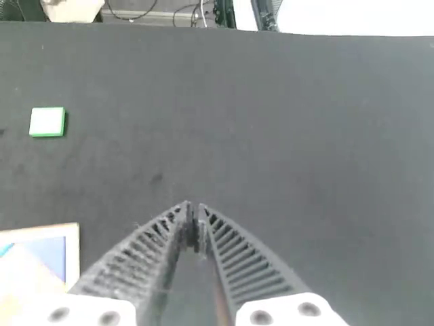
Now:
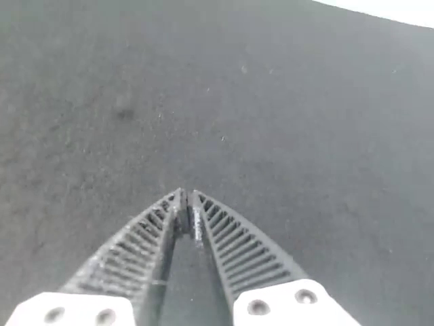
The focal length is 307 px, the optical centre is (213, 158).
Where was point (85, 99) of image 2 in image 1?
[130, 151]
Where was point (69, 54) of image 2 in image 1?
[115, 120]
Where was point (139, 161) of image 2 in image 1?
[164, 187]
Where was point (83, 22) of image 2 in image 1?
[119, 91]
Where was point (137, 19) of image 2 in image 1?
[152, 78]
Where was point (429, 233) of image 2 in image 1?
[345, 208]
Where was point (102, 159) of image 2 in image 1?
[145, 188]
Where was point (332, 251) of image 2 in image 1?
[275, 226]
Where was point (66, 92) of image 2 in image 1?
[119, 148]
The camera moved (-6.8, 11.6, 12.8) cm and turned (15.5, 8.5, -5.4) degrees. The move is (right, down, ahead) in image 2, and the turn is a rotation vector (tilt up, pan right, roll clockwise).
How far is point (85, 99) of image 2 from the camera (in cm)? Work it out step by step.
In image 1: (130, 151)
Lens distortion: small
With the camera's turn undone = (130, 151) rotated by (-15.5, -8.5, 5.4) degrees = (72, 227)
Disparity in y = 227 - 99 = 128 px
Pixels from centre = 227 - 158 = 69 px
Depth = (focal length · move down - pixels from centre · move ahead) / disparity = (307 · 11.6 - 69 · 12.8) / 128 = (3561.2 - 883.2) / 128 = 2678 / 128 = 20.9 cm
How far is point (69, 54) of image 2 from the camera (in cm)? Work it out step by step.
In image 1: (115, 120)
Lens distortion: small
With the camera's turn undone = (115, 120) rotated by (-15.5, -8.5, 5.4) degrees = (62, 192)
Disparity in y = 192 - 54 = 138 px
Pixels from centre = 192 - 158 = 34 px
Depth = (focal length · move down - pixels from centre · move ahead) / disparity = (307 · 11.6 - 34 · 12.8) / 138 = (3561.2 - 435.2) / 138 = 3126 / 138 = 22.7 cm
